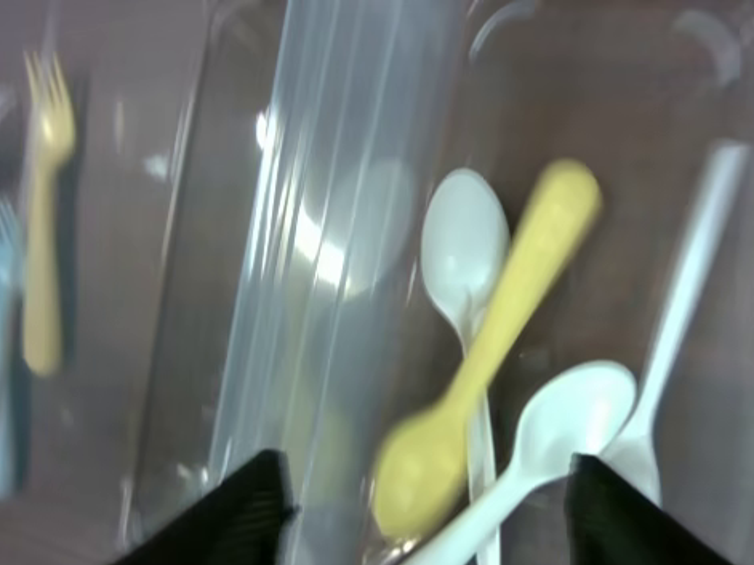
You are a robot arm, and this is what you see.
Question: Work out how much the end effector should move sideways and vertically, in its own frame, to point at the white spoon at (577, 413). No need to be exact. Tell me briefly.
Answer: It's 5 cm right and 5 cm down.

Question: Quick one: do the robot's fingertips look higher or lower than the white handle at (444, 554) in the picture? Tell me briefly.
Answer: In the picture, the robot's fingertips appear higher than the white handle at (444, 554).

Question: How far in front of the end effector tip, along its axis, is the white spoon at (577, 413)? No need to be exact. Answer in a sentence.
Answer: The forward offset of the white spoon at (577, 413) from the gripper's fingertips along the gripper's pointing direction is 8 cm.

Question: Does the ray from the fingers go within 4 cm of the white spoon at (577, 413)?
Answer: No

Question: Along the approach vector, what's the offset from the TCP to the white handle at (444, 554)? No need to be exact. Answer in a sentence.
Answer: The gripper's remaining advance to be level with the white handle at (444, 554) is 7 cm.

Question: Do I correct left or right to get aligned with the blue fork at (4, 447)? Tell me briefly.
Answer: The blue fork is positioned to the gripper's left.

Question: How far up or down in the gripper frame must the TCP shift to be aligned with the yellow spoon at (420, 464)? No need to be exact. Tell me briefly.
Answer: Move 8 cm down.

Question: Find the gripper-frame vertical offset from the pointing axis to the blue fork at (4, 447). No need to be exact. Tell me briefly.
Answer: Move 12 cm down.

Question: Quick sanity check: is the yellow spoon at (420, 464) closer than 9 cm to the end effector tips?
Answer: No

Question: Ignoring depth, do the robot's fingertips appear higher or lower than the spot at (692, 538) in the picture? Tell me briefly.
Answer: In the picture, the robot's fingertips appear higher than the spot at (692, 538).

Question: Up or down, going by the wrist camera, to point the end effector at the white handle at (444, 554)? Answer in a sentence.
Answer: In my own camera frame, to point at the white handle at (444, 554) I have to go down.

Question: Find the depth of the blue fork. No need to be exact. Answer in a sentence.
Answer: In camera coordinates, the blue fork has a depth of 27 cm.

